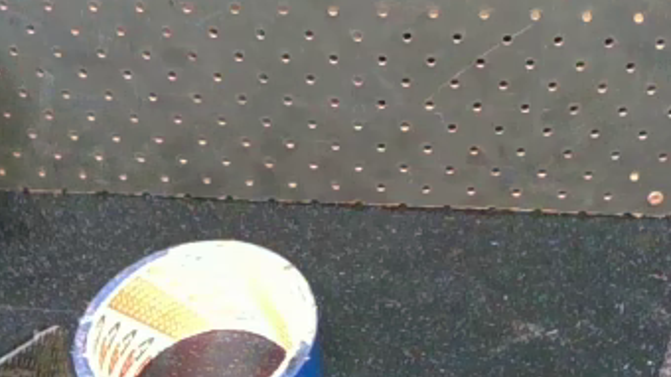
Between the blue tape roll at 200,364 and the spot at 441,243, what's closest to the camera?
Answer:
the blue tape roll at 200,364
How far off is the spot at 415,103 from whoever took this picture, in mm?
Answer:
roughly 345 millimeters
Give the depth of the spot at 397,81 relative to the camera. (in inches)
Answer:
roughly 13.4 inches
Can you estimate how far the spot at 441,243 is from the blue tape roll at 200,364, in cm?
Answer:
roughly 13.9 centimeters
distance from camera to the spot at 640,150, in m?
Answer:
roughly 0.340 meters
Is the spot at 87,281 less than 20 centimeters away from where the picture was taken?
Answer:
no
